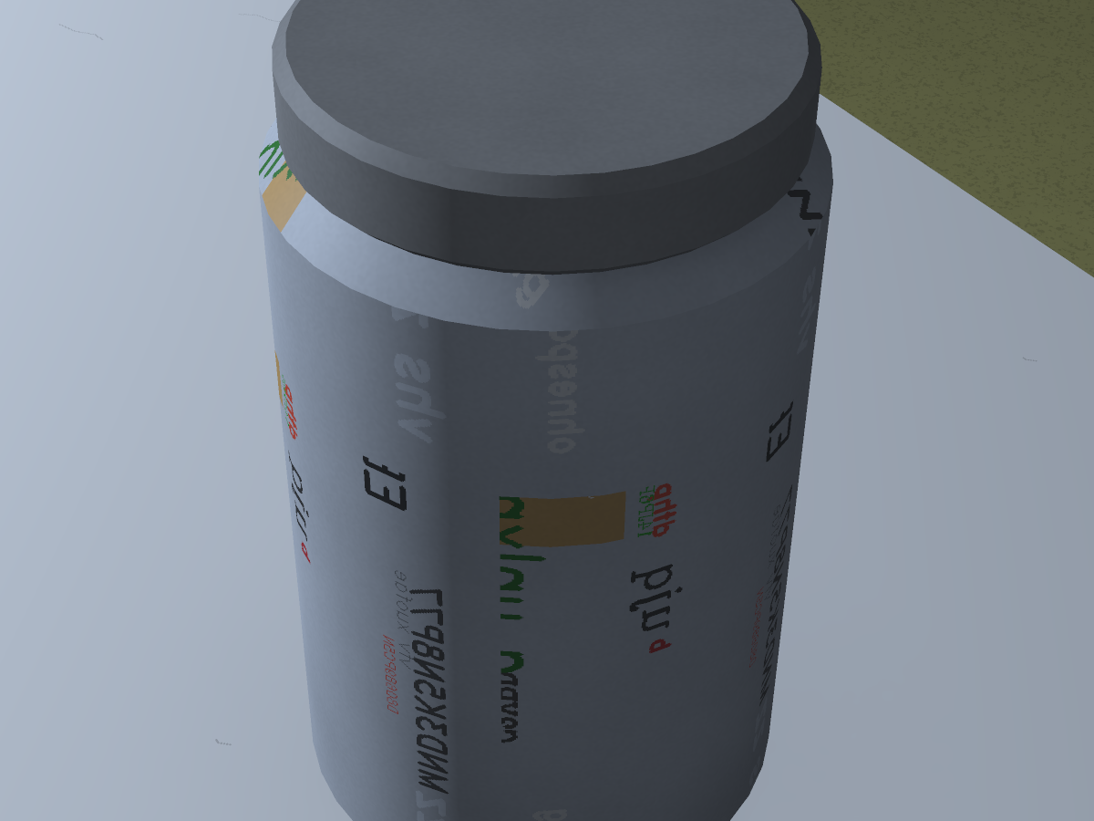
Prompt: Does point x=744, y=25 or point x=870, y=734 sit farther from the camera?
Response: Probably point x=870, y=734.

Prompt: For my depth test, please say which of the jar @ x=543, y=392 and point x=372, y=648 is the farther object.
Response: It's point x=372, y=648.

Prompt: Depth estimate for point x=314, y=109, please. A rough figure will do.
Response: Approximately 26 centimeters.

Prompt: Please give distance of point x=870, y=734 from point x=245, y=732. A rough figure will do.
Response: That's roughly 11 centimeters.

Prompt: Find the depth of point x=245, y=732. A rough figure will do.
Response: It's roughly 37 centimeters from the lens.

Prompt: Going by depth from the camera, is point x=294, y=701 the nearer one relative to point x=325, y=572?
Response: No

